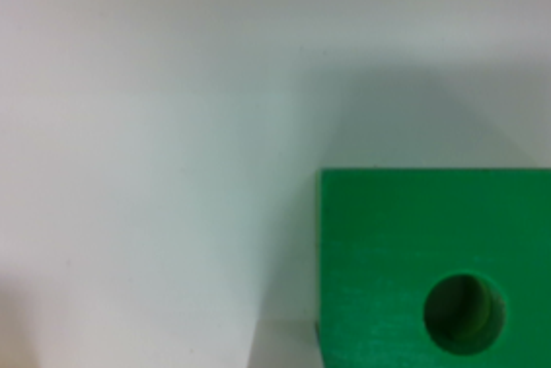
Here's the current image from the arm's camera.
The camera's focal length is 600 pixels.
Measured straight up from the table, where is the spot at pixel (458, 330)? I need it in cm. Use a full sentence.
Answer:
Measured up from the table, the spot at pixel (458, 330) is at 1.5 cm.
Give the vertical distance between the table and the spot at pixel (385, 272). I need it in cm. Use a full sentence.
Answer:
Relative to the table, the height of the spot at pixel (385, 272) is 2.8 cm.
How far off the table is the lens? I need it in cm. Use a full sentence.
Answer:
The lens's height over the table is 14.8 cm.
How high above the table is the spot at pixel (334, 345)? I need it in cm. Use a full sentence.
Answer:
Relative to the table, the height of the spot at pixel (334, 345) is 2.7 cm.
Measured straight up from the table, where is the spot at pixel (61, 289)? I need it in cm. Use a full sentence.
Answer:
The spot at pixel (61, 289) is 0.0 cm above the table.
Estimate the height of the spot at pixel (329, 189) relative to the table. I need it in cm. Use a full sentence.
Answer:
The spot at pixel (329, 189) is 2.7 cm above the table.
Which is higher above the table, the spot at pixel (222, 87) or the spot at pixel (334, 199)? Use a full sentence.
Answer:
The one that's higher is the spot at pixel (334, 199).
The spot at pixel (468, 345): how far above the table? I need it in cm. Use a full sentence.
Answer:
The spot at pixel (468, 345) is 2.3 cm above the table.
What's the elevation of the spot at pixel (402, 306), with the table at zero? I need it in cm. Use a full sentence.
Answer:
The spot at pixel (402, 306) is 2.8 cm above the table.
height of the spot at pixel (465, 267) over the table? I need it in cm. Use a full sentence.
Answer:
Relative to the table, the height of the spot at pixel (465, 267) is 2.8 cm.
